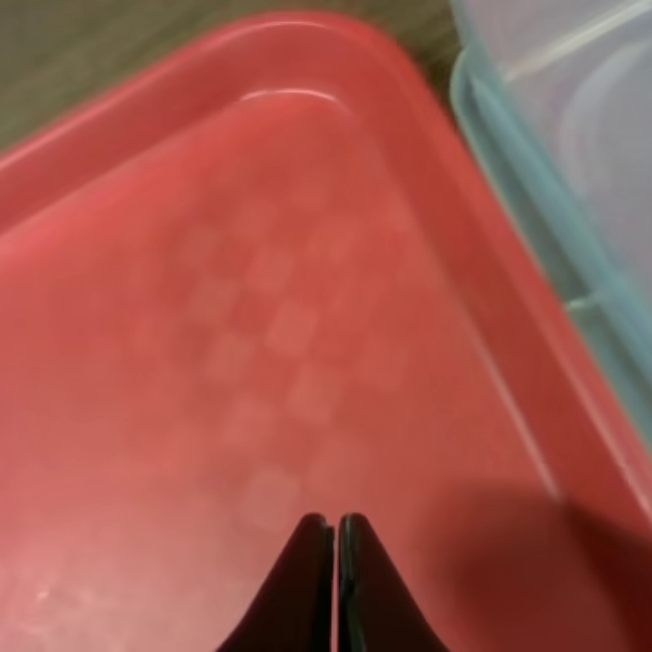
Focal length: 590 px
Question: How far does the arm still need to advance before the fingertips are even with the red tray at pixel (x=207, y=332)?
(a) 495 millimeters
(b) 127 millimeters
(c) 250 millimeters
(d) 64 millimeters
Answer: d

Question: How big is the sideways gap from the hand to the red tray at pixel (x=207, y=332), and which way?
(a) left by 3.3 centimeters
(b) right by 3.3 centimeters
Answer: a

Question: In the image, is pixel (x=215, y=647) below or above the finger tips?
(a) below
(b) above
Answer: a

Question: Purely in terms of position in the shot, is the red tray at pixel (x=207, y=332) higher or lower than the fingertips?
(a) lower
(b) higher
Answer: b

